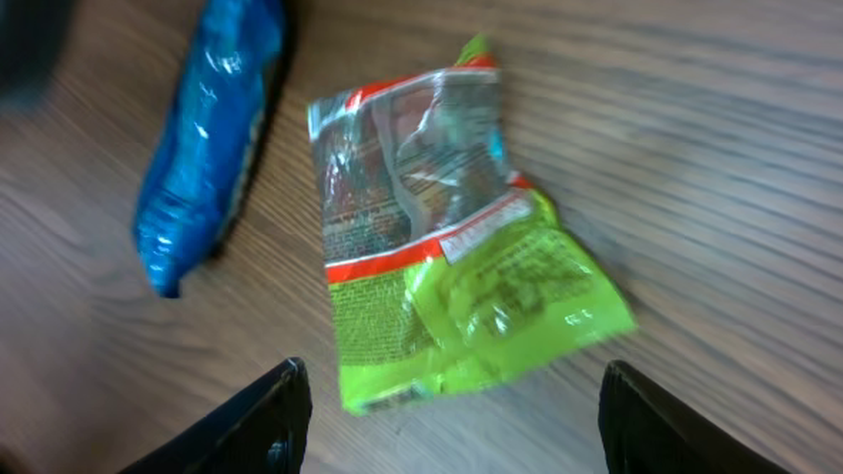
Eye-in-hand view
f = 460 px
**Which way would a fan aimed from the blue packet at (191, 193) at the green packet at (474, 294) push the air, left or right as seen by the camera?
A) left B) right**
B

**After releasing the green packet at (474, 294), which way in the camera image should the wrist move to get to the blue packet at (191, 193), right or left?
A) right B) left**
B

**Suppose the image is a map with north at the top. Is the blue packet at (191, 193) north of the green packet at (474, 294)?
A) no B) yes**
B

